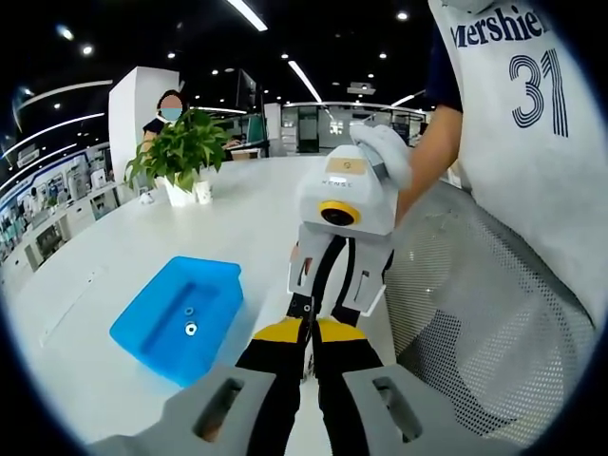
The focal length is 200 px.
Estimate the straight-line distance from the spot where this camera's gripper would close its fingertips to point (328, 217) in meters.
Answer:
0.072

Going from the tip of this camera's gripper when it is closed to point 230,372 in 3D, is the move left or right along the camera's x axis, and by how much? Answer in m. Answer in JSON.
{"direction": "left", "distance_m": 0.030}

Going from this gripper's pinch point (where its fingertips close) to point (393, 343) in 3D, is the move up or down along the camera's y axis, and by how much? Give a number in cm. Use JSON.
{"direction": "down", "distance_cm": 7.6}

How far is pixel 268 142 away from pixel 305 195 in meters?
1.914

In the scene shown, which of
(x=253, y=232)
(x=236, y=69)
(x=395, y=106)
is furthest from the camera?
(x=395, y=106)

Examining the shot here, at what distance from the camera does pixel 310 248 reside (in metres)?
0.179

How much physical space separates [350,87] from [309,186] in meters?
5.677

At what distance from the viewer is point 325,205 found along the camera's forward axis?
12.8 centimetres

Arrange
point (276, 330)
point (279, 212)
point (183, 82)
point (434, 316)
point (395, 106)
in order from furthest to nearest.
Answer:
point (395, 106) > point (183, 82) > point (279, 212) > point (434, 316) > point (276, 330)

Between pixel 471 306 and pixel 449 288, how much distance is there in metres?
0.043

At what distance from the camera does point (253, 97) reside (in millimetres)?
1621

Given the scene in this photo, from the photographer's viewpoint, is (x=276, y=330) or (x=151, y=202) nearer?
(x=276, y=330)

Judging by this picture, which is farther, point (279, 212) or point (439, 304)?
point (279, 212)

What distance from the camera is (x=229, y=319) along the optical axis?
214mm

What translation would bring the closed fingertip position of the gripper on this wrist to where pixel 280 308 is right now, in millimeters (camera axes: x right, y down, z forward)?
(-39, 44, 131)

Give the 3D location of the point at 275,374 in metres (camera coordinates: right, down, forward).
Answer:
(-0.011, 0.051, 0.057)

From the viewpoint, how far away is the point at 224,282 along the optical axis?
0.837ft

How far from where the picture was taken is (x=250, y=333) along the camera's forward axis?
0.684 feet

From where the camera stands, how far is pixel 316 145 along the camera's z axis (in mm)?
5176

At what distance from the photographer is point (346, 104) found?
4.676 metres

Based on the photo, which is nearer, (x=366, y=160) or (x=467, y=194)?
(x=366, y=160)

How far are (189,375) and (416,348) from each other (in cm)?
24.1

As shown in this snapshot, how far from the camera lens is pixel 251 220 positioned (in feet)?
1.616

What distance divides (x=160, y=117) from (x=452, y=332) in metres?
1.897

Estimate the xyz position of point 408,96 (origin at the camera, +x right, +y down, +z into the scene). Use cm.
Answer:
(276.0, -368.6, 415.0)

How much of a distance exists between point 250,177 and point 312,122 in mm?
4773

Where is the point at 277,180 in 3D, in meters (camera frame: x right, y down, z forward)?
(-0.134, -0.217, 0.870)
